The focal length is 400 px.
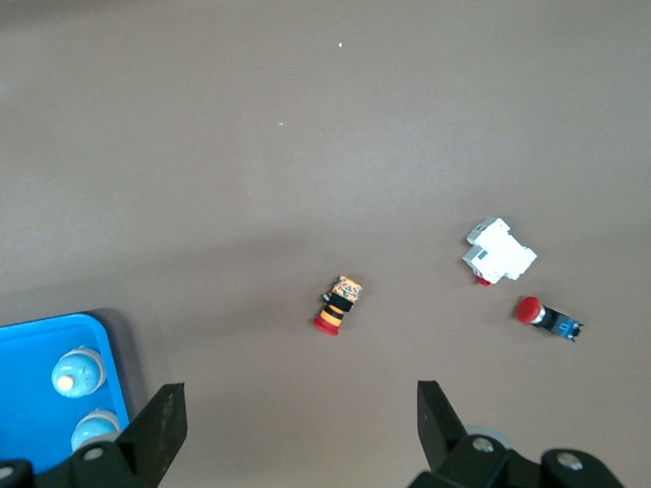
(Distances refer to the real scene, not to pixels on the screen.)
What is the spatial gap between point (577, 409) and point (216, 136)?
0.640m

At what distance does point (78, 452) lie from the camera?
0.340 ft

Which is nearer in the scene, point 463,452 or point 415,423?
point 463,452

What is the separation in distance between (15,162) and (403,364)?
59.5 centimetres

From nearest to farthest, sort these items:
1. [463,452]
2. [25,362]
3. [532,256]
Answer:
[463,452] → [532,256] → [25,362]

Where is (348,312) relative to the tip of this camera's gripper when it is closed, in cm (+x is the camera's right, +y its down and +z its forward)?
(3.9, 3.3, 38.4)

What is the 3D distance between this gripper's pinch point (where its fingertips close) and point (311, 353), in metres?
0.400

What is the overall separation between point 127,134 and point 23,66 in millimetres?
156

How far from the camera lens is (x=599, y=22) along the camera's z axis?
1.676 ft

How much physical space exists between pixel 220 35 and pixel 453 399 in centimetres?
59.2

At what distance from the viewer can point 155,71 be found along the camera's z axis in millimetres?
511

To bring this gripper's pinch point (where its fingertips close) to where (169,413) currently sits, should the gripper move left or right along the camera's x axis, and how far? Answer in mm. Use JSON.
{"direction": "left", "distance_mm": 43}

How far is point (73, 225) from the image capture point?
1.740 feet

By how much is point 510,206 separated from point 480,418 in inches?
12.08

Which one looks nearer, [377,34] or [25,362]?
[377,34]

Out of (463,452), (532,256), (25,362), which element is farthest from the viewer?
(25,362)

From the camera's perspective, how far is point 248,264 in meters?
0.539

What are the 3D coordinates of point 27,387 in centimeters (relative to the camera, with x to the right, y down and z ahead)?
(-42.2, 20.0, 54.9)

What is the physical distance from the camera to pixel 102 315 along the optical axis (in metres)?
0.544

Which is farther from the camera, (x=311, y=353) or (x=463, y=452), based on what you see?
(x=311, y=353)

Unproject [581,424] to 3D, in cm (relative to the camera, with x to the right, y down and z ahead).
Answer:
(37.1, 26.2, 57.0)

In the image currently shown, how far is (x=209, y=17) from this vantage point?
505 millimetres

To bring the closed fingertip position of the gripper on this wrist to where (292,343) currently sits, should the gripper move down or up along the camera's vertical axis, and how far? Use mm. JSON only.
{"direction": "down", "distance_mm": 77}

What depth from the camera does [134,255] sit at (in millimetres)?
536

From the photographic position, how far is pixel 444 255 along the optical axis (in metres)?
0.541

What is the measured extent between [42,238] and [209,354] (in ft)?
0.907

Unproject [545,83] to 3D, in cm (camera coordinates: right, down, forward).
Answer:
(28.9, -21.5, 51.8)
